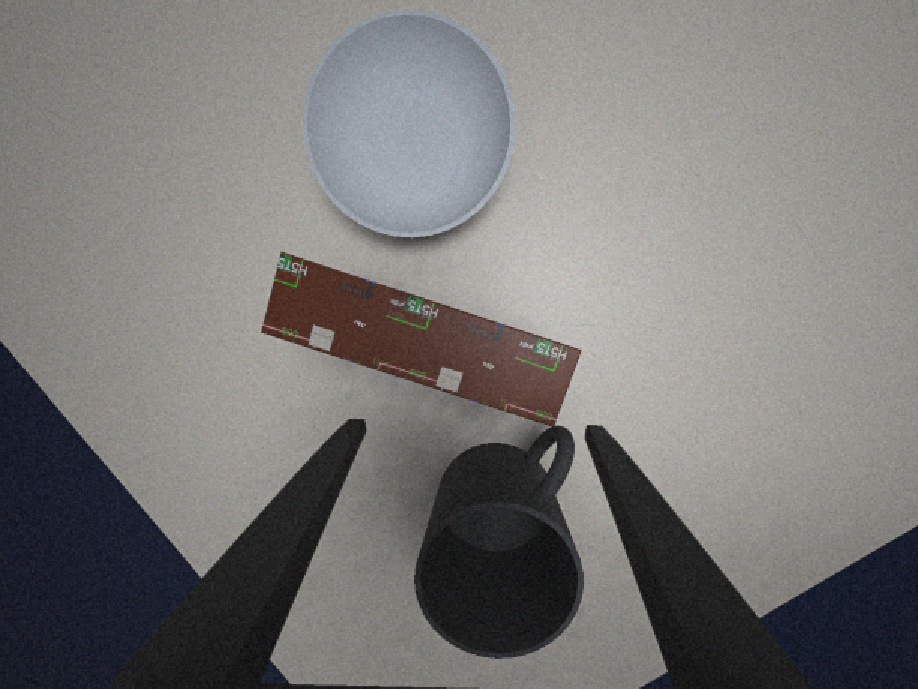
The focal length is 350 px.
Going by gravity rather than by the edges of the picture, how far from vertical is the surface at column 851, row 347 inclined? roughly 90 deg
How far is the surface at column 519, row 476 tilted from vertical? roughly 0 deg
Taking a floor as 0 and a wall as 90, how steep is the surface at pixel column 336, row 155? roughly 42 deg
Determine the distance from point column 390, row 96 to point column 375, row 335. roughly 18 centimeters
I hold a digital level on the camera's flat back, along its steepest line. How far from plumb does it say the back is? roughly 84 deg
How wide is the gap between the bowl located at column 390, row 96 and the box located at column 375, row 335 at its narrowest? roughly 3 centimeters
